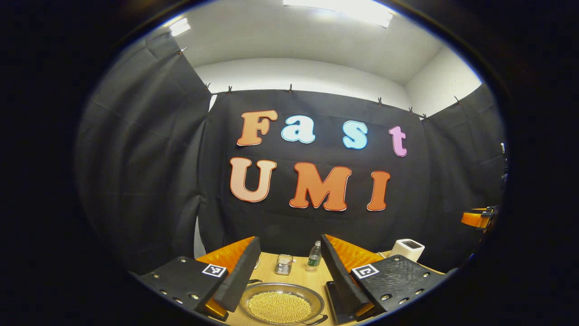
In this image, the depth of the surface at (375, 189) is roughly 83 cm.
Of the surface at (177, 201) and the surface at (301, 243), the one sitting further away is the surface at (301, 243).
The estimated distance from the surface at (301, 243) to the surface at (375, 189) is 64 cm.
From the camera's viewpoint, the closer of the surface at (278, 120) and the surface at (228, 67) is the surface at (278, 120).
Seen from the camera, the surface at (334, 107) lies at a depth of 95 cm.
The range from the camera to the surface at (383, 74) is 123 cm.
